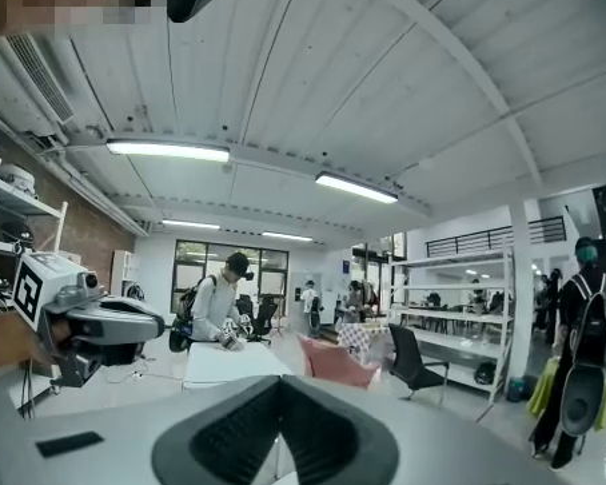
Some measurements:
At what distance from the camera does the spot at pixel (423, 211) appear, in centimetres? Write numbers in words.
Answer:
Three hundred seventeen centimetres.
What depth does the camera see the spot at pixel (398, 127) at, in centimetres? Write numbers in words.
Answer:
One hundred seventy-three centimetres.
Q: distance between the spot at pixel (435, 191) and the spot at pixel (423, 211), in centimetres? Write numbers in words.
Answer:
Forty-nine centimetres.
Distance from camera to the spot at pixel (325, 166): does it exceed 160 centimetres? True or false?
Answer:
True.
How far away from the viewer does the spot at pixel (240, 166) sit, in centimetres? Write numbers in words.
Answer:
Two hundred forty-two centimetres.
